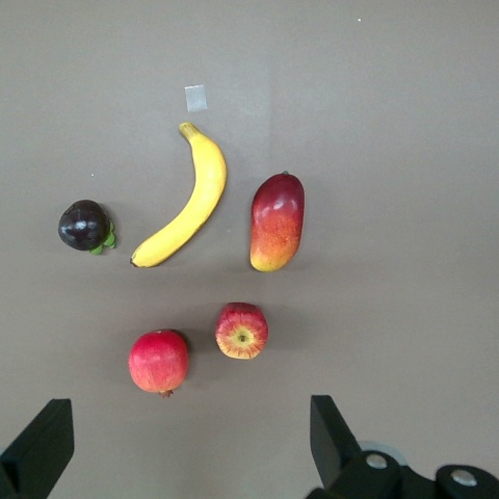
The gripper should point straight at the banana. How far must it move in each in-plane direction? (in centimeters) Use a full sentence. The planar move that aligns the end effector with the banana is 6.1cm to the left and 4.4cm up.
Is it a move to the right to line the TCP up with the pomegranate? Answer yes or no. no
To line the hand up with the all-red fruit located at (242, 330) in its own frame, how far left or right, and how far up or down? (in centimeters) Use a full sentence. The alignment correction needed for the all-red fruit located at (242, 330) in the tool frame is 3.8cm to the right and 5.7cm down.
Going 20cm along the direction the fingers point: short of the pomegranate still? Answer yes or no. yes
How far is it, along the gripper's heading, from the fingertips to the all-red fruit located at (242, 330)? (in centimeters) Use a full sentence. The gripper's remaining advance to be level with the all-red fruit located at (242, 330) is 31.7cm.
